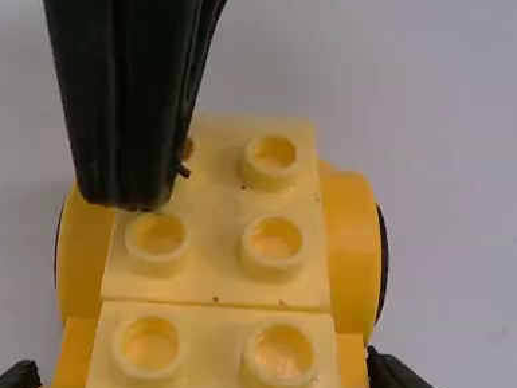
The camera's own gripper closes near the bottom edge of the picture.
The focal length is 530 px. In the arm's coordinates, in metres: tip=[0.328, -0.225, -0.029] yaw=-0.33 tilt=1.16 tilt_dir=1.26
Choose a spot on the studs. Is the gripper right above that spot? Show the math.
Studs: pixel (271, 245)
Spot straight below the gripper: (204, 387)
Gap right in the picture ≈ 0.012 m
Gap up in the picture ≈ 0.009 m
Picture right, in the arm's axes = (cos(yaw), sin(yaw)) = (cos(-0.33), sin(-0.33)) = (0.946, -0.324)
Picture up, in the arm's axes = (-sin(yaw), cos(yaw)) = (0.324, 0.946)
Move = gap right × picture right + gap up × picture up = 0.012 × (0.946, -0.324) + 0.009 × (0.324, 0.946) = (0.014, 0.005) m
Goal = tip + move = (0.328, -0.225) + (0.014, 0.005) = (0.342, -0.220) m
Distance to move = √(0.014² + 0.005²) = 0.015 m
Lined up (within 0.02 m)? 0.015 < 0.02, so yes
